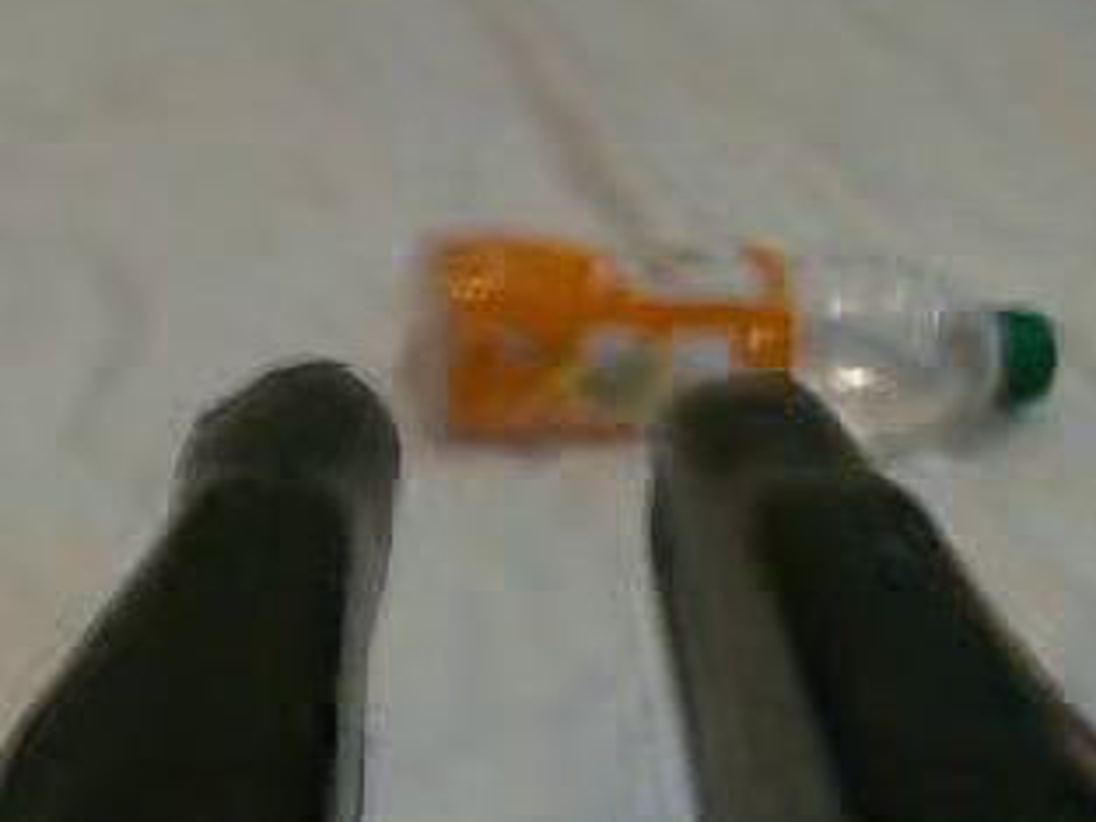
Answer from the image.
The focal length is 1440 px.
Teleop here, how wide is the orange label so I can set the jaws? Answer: 4.9 cm
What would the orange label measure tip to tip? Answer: 9.7 cm
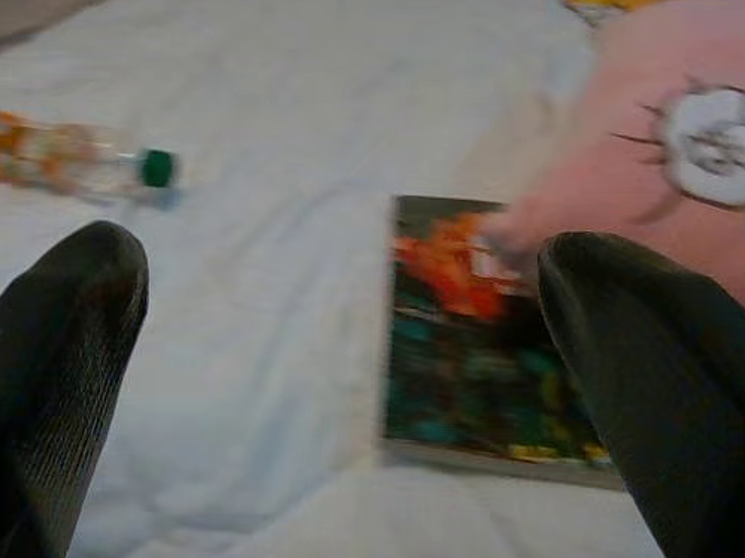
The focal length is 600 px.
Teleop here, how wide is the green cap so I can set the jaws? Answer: 2.8 cm
